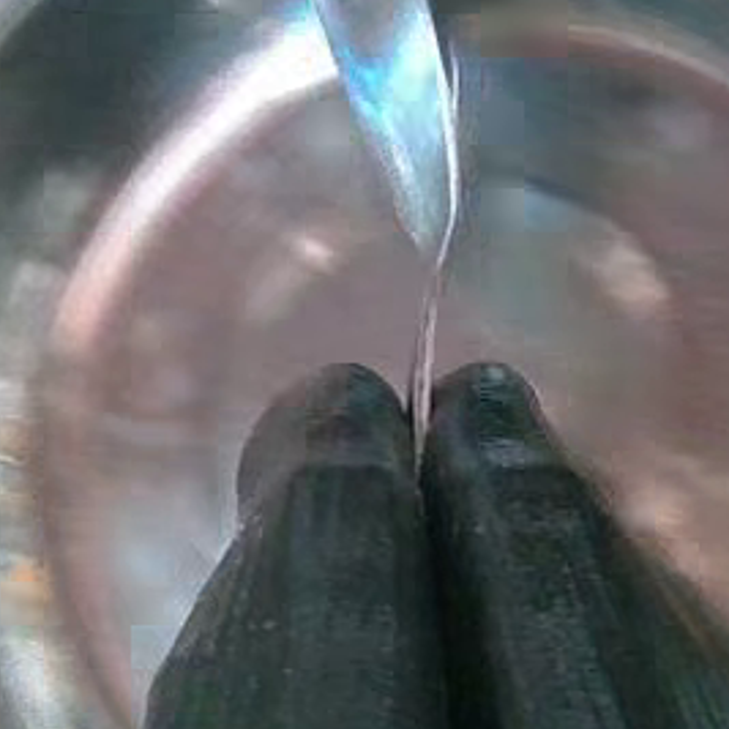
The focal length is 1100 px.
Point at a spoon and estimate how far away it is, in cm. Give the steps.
Location: (367, 12)
Opposite edges: (354, 116), (456, 87)
Size in pixels = √((456 − 354)² + (116 − 87)²) = 106 px
Physical size ≈ 1.2 cm
Depth = focal length × physical size ÷ size in pixels = 1100 × 1.2 ÷ 106 = 12.5 cm
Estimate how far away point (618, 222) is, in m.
0.142
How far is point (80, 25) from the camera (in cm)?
14.7
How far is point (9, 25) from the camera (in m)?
0.143
